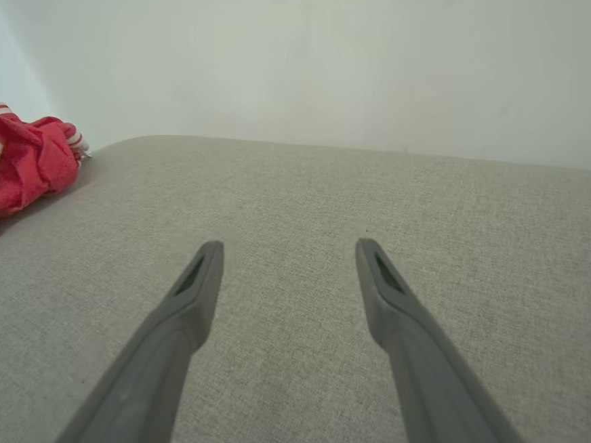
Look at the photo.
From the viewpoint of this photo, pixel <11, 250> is 29.7 cm away.
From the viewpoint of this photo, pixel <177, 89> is 67.5 cm away.
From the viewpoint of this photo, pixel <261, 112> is 60.1 cm away.
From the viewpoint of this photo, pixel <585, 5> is 32.5 cm away.
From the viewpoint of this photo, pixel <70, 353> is 18.8 cm away.
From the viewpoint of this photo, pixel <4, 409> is 17.1 cm away.
